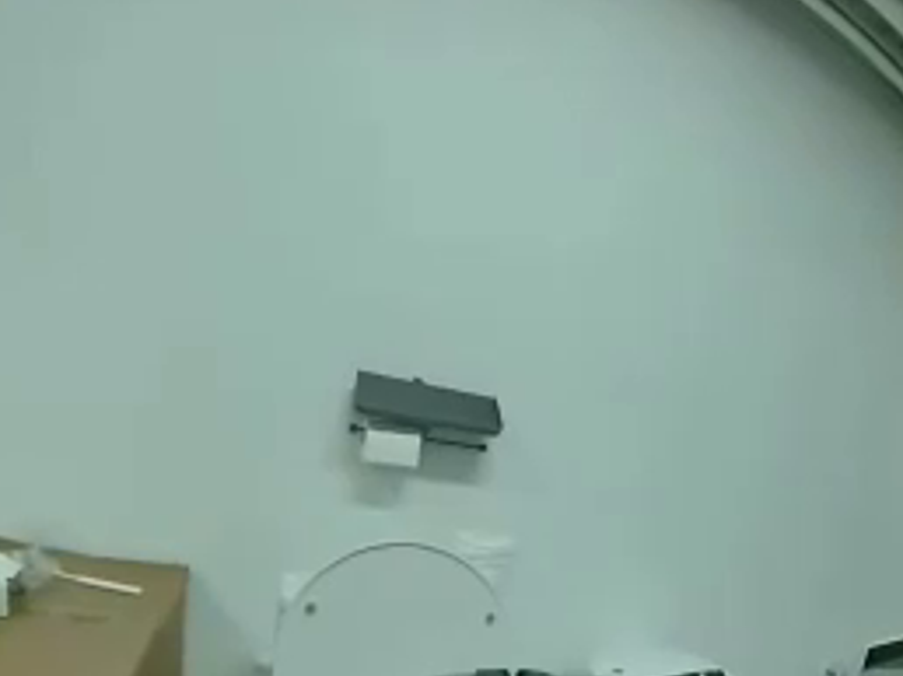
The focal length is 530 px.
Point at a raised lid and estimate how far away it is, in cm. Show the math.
Pixel: (397, 632)
Endpoints: (274, 639), (494, 594)
Apparent size = sqrt((494 - 274)^2 + (639 - 594)^2) = 225 px
True size: about 33.5 cm
Depth = focal length * true size / apparent size = 530 * 33.5 / 225 = 78.9 cm
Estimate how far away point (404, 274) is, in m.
1.024
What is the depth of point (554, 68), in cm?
113.0
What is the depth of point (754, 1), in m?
1.392
